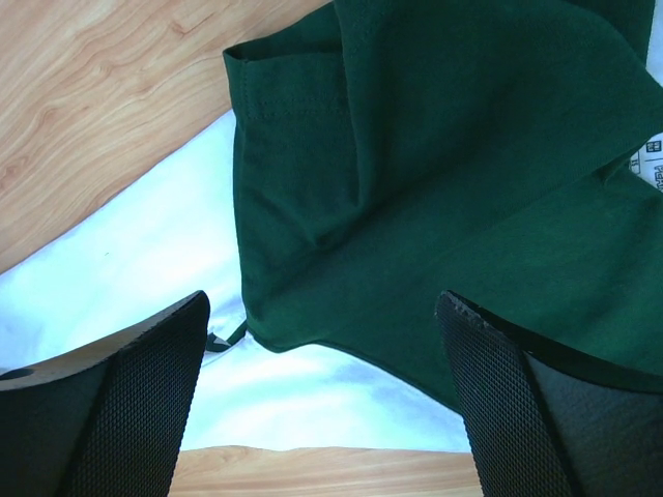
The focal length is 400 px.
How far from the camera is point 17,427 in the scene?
5.7 cm

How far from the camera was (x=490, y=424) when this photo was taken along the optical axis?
0.104 m

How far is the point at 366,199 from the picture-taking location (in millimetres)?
175

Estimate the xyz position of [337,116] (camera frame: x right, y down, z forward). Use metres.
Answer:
(0.005, -0.057, 0.176)

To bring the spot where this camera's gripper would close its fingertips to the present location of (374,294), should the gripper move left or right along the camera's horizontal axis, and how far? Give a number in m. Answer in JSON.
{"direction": "right", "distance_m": 0.024}

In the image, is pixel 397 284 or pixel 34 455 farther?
pixel 397 284

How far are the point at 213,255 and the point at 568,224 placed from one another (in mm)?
191

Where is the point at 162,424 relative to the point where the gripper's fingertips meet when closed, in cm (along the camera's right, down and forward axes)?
(-4.3, 2.7, -4.3)

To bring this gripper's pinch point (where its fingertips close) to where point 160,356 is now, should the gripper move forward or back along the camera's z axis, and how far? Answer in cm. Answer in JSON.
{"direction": "back", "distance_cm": 4.5}

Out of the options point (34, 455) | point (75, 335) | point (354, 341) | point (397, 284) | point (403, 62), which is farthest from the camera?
point (75, 335)

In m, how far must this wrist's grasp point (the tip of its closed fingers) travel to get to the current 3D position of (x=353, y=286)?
0.048

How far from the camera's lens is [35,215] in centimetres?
28.8

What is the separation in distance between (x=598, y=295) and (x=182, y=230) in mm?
225

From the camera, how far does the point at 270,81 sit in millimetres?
174

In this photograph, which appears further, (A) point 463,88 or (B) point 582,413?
(A) point 463,88

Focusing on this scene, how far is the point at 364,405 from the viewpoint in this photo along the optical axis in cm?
24.3

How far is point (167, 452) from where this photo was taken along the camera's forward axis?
0.359 ft

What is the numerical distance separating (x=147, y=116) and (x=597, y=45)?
21.4 cm

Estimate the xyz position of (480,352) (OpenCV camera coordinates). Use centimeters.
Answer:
(4.2, 2.9, 11.1)

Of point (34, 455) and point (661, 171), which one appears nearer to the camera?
point (34, 455)

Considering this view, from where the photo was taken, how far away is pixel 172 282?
0.870 ft

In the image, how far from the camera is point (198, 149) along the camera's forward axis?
221 mm

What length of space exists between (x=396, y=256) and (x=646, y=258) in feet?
0.352

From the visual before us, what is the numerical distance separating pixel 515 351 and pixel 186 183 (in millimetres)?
197

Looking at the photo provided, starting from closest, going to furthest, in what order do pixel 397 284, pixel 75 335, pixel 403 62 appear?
1. pixel 403 62
2. pixel 397 284
3. pixel 75 335

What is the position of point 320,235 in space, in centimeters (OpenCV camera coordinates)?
(-0.3, -0.6, 20.1)

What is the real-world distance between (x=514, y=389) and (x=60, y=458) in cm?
9.1
